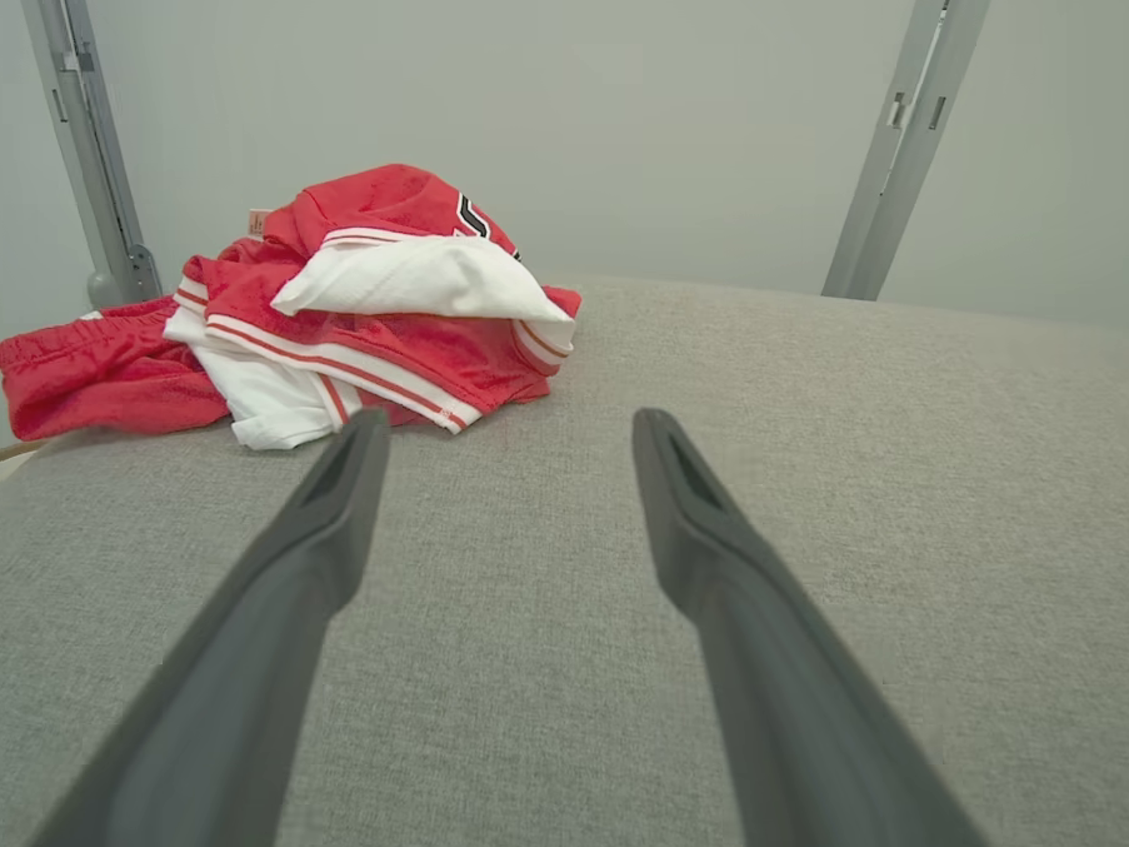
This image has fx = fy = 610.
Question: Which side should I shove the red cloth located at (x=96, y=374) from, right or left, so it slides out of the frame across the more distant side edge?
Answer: left

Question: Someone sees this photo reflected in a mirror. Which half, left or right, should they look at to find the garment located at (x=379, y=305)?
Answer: right

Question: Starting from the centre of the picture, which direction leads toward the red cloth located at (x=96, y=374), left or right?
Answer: left

